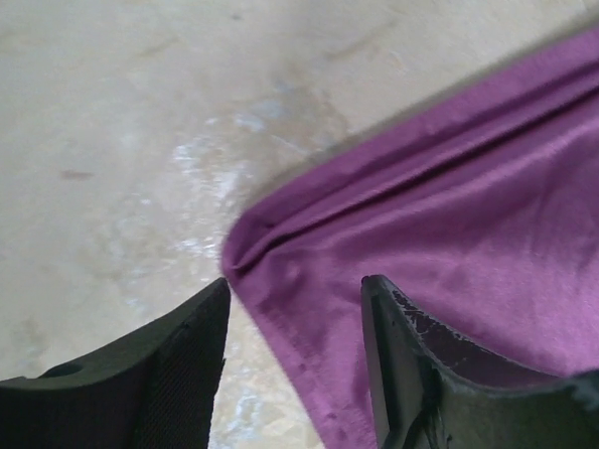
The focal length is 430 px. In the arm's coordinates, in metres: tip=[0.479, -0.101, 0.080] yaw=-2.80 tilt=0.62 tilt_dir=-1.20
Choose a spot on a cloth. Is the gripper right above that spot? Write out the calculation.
Cloth: pixel (542, 204)
Where the gripper would land: (309, 242)
Offset right in the image: about 0.109 m
Offset up in the image: about 0.017 m
Image right, in the arm's axes = (cos(yaw), sin(yaw)) = (cos(-2.80), sin(-2.80)) = (-0.942, -0.335)
Image up, in the arm's axes = (-sin(yaw), cos(yaw)) = (0.335, -0.942)
Move = offset right * image right + offset up * image up = 0.109 * (-0.942, -0.335) + 0.017 * (0.335, -0.942) = (-0.097, -0.053) m
Target = tip + move = (0.479, -0.101) + (-0.097, -0.053) = (0.382, -0.154) m
Length of the move = sqrt((-0.097)^2 + (-0.053)^2) = 0.111 m
Lined up (within 0.02 m)? 0.111 >= 0.02, so no
